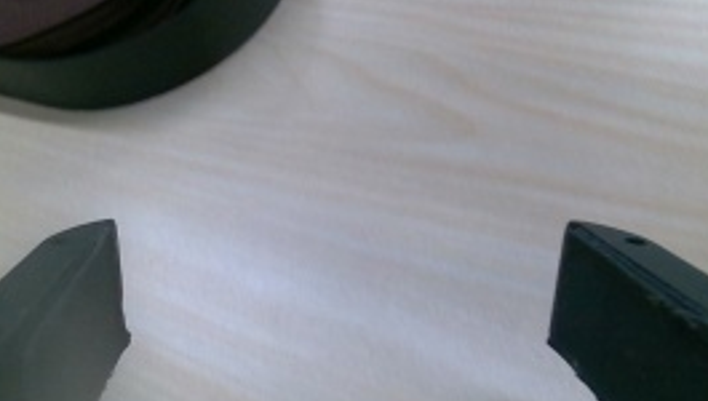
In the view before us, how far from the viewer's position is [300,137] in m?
0.200

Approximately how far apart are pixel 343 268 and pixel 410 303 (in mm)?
22

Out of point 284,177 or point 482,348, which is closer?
point 482,348

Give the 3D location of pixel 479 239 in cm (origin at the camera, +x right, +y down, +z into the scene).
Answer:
(3.6, 1.1, 17.4)

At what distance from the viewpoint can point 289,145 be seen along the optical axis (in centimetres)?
19.9

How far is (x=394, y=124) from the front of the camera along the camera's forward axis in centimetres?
19.7

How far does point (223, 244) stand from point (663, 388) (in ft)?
0.435

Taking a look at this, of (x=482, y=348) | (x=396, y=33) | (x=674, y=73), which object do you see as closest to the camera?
(x=482, y=348)

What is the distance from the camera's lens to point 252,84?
0.215m

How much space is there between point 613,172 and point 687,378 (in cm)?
11.2

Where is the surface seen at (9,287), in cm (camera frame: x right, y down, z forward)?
(-4.6, 1.2, 7.3)

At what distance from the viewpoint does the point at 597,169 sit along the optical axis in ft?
0.588

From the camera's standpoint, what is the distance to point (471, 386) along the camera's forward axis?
153mm

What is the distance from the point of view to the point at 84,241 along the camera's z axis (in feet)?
0.291

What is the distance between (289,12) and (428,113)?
0.075 m

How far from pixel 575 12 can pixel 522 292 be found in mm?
104

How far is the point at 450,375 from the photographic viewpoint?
0.510 ft

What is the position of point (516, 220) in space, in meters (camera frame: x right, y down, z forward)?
(0.046, 0.006, 0.175)

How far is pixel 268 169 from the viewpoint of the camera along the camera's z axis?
0.641 ft

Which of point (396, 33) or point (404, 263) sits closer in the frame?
point (404, 263)

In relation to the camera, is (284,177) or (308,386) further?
(284,177)

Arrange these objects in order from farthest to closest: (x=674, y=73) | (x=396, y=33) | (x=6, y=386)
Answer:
1. (x=396, y=33)
2. (x=674, y=73)
3. (x=6, y=386)

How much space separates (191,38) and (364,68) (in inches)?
2.50
